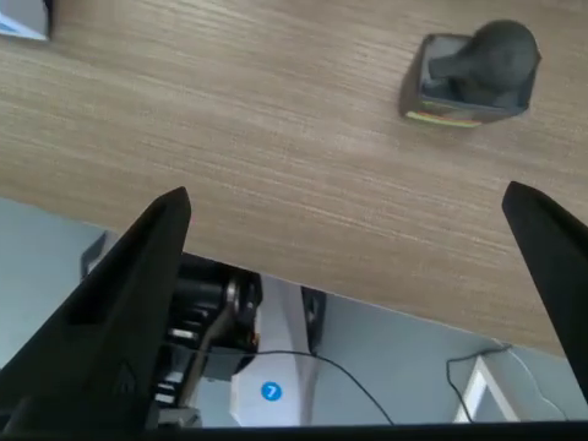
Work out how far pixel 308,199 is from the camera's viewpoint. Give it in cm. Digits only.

33.4

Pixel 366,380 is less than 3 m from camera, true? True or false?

True

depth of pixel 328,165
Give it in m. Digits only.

0.327

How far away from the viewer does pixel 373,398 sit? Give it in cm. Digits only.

110.4

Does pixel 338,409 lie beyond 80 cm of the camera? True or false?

True

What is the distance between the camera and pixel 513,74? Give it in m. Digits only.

0.211

